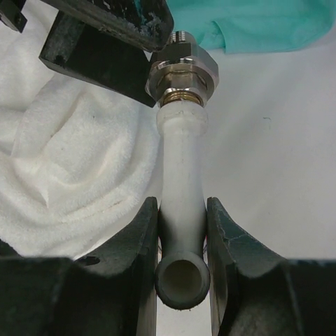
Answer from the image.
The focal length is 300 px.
Input: For this photo, is the surface at (275, 297) or the white plastic spout at pixel (180, 168) closer to the camera?
Output: the surface at (275, 297)
Input: Find the distance between the surface at (201, 77) and the camera. Round it.
Output: around 16 centimetres
Input: Depth estimate for the surface at (311, 98), please. Round it.
Output: around 38 centimetres
Input: Report the depth value at the surface at (332, 48). Round it.
Output: around 40 centimetres
Input: How much distance separates the camera from the surface at (75, 148)? Round it.
Output: around 30 centimetres
Input: Is the surface at (170, 248) less than 29 centimetres away from where the picture was taken? (yes/no)
Output: yes
